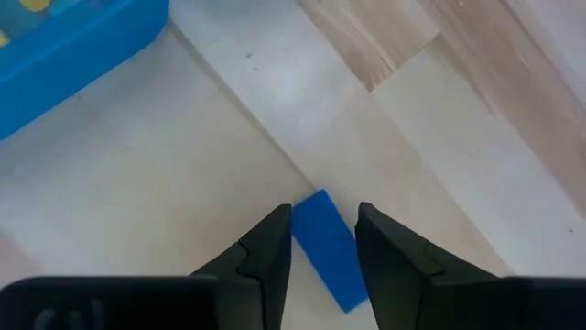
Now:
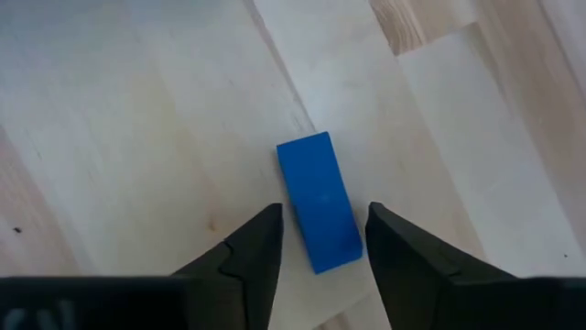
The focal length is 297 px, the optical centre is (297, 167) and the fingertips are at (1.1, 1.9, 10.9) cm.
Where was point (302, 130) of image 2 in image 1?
[301, 187]
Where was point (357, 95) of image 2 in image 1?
[342, 141]
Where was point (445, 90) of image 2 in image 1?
[422, 108]
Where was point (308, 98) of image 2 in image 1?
[298, 157]
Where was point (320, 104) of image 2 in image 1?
[311, 159]
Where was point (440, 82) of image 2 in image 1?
[417, 102]
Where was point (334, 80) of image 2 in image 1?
[319, 133]
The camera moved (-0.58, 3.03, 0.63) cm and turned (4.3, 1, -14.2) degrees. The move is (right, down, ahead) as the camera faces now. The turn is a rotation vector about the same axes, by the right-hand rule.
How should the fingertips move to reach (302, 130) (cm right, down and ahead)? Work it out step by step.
Same point in image 1: (301, 187)
Lens distortion: small
Without the rotation = (301, 187) rotated by (-4.3, -1, 14.2) degrees = (288, 209)
Disparity in y = 209 - 130 = 79 px
Pixels from centre = 209 - 167 = 42 px
Depth = (focal length · move down - pixels from centre · move ahead) / disparity = (297 · 3.03 - 42 · 0.63) / 79 = (899.91 - 26.46) / 79 = 873.45 / 79 = 11.1 cm
Right of the camera = (x - centre x) · depth / focal length = (302 - 297) · 11.1 / 297 = 0.2 cm
Down from the camera = (y - centre y) · depth / focal length = (130 - 167) · 11.1 / 297 = -1.4 cm
From the fingertips = (right, down, depth) - fingertips = (0.2, -1.4, 11.1) - (1.1, 1.9, 10.9) = (-0.9, -3.3, 0.2) cm
If I closed now, would that point be between the fingertips? no
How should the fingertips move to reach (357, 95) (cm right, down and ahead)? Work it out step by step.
Same point in image 1: (342, 141)
Lens distortion: small
Without the rotation = (342, 141) rotated by (-4.3, -1, 14.2) degrees = (339, 174)
Disparity in y = 174 - 95 = 79 px
Pixels from centre = 174 - 167 = 7 px
Depth = (focal length · move down - pixels from centre · move ahead) / disparity = (297 · 3.03 - 7 · 0.63) / 79 = (899.91 - 4.41) / 79 = 895.5 / 79 = 11.3 cm
Right of the camera = (x - centre x) · depth / focal length = (357 - 297) · 11.3 / 297 = 2.3 cm
Down from the camera = (y - centre y) · depth / focal length = (95 - 167) · 11.3 / 297 = -2.7 cm
From the fingertips = (right, down, depth) - fingertips = (2.3, -2.7, 11.3) - (1.1, 1.9, 10.9) = (1.2, -4.6, 0.4) cm
If I closed now, would that point be between the fingertips? no
